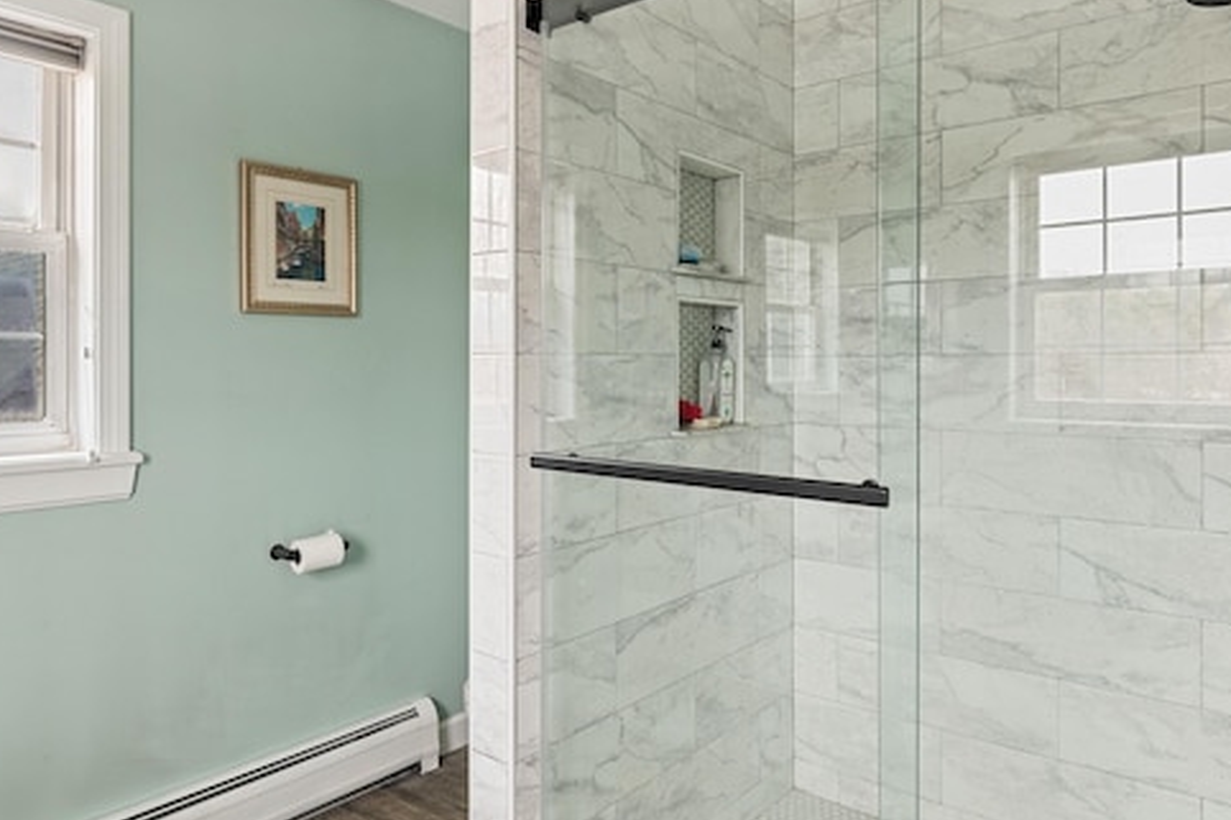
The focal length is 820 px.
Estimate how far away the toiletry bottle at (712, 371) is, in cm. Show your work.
Opposite edges: (716, 325), (706, 418)
True span ≈ 19.4 cm
Span in pixels = √((716 − 706)² + (418 − 325)²) = 94 px
Distance from the camera = focal length × true span ÷ span in pixels = 820 × 19.4 ÷ 94 = 169.2 cm
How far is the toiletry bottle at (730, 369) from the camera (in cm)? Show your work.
Opposite edges: (730, 328), (728, 424)
True span ≈ 20.0 cm
Span in pixels = √((730 − 728)² + (424 − 328)²) = 96 px
Distance from the camera = focal length × true span ÷ span in pixels = 820 × 20.0 ÷ 96 = 170.8 cm
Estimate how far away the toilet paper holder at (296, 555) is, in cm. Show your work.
Opposite edges: (269, 555), (350, 548)
True span ≈ 21.6 cm
Span in pixels = √((350 − 269)² + (555 − 548)²) = 81 px
Distance from the camera = focal length × true span ÷ span in pixels = 820 × 21.6 ÷ 81 = 218.7 cm
